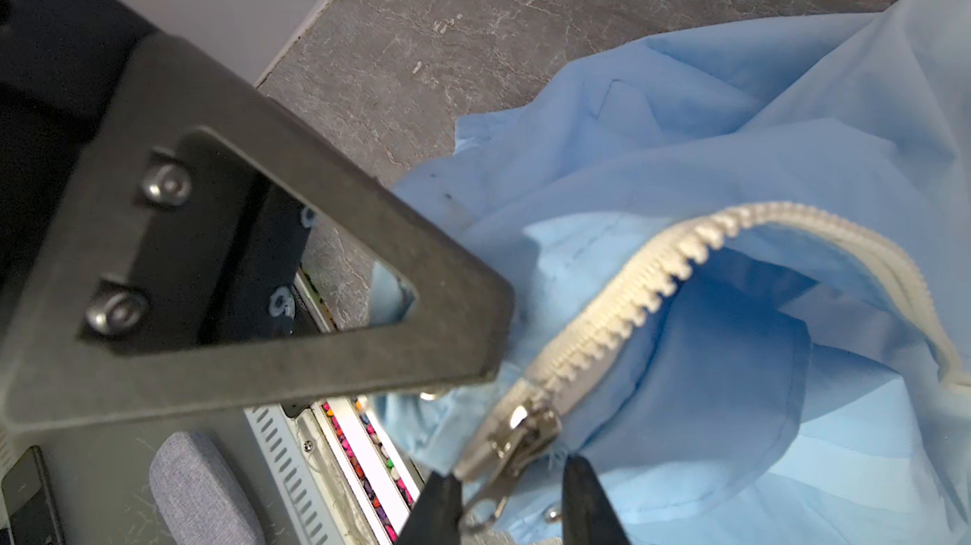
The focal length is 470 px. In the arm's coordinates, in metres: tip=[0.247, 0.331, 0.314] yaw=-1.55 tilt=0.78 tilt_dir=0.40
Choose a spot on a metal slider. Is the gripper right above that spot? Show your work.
Metal slider: pixel (520, 430)
Spot straight below the gripper: (637, 380)
Error right in the picture: about 0.008 m, ignoring height (the point only appears left of the landing spot because of the viewpoint)
Error up in the picture: about 0.012 m, ignoring height (the point only appears below the landing spot because of the viewpoint)
Picture right, in the arm's axes = (cos(yaw), sin(yaw)) = (cos(-1.55), sin(-1.55)) = (0.021, -1.000)
Picture up, in the arm's axes = (-sin(yaw), cos(yaw)) = (1.000, 0.021)
Move = error right * picture right + error up * picture up = 0.008 * (0.021, -1.000) + 0.012 * (1.000, 0.021) = (0.012, -0.008) m
Goal = tip + move = (0.247, 0.331) + (0.012, -0.008) = (0.259, 0.323) m
Distance to move = sqrt(0.012^2 + (-0.008)^2) = 0.014 m
Lined up (within 0.02 m)? 0.014 < 0.02, so yes
